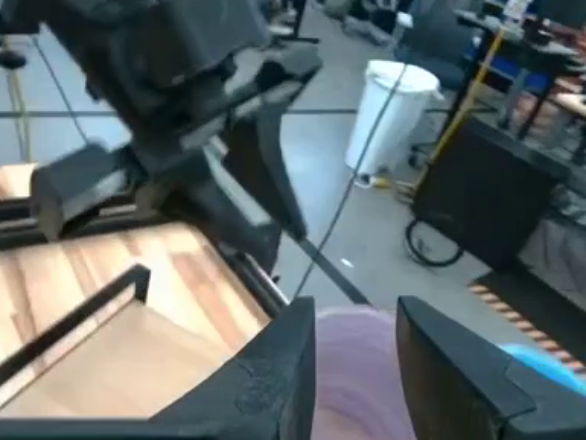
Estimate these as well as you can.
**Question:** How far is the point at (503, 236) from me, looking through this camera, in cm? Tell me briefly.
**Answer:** About 242 centimeters.

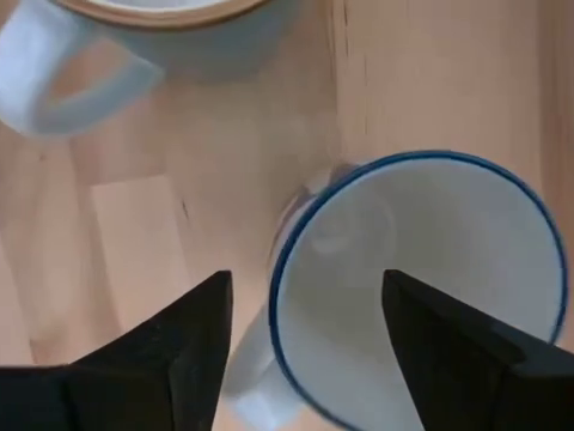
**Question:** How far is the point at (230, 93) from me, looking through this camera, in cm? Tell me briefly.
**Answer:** About 20 centimeters.

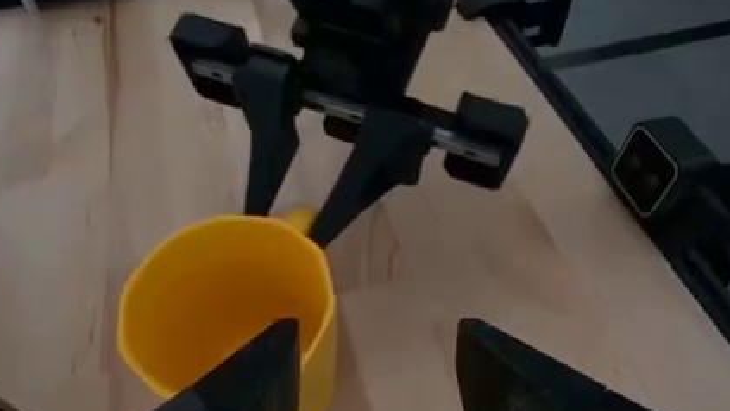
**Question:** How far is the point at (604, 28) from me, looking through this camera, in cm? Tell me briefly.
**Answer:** About 199 centimeters.

